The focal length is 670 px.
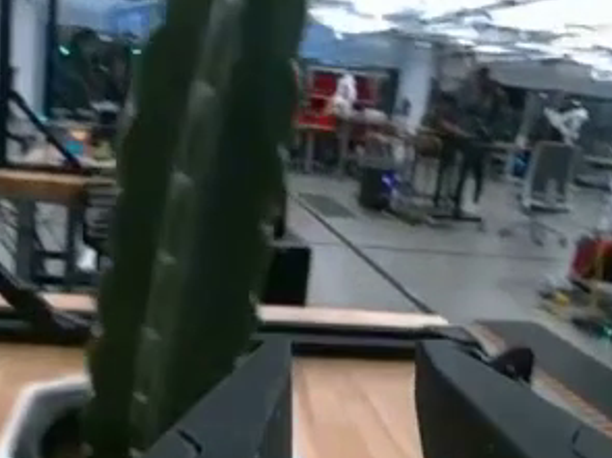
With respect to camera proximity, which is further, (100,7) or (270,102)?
(100,7)

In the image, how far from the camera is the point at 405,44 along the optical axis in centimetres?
572.2

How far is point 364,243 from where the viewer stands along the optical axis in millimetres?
5191

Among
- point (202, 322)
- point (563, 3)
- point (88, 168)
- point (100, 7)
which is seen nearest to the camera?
point (202, 322)

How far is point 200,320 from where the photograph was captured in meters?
0.266

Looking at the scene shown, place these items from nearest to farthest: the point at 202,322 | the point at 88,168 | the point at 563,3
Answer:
the point at 202,322 < the point at 88,168 < the point at 563,3

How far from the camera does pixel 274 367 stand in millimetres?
96

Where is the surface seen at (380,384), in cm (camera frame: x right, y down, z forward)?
(8.2, 17.2, 73.5)

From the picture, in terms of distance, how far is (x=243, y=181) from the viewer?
0.839 feet

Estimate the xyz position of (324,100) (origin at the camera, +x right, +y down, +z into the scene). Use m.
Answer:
(0.161, -1.103, 5.853)

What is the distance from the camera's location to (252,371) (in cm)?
9.5

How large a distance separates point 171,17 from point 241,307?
114mm

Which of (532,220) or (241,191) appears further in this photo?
(532,220)

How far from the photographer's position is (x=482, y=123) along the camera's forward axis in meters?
5.782

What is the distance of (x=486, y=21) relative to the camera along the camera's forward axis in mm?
5639

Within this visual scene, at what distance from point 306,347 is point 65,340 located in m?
0.274

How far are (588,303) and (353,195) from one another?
7.713 feet

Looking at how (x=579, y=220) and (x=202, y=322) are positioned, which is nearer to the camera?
(x=202, y=322)

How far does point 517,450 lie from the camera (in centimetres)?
7.1

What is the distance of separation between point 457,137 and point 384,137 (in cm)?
62.1

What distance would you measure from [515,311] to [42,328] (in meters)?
3.746

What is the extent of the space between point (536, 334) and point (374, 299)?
0.952 metres

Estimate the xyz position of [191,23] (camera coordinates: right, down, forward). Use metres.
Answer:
(-0.042, -0.075, 0.248)
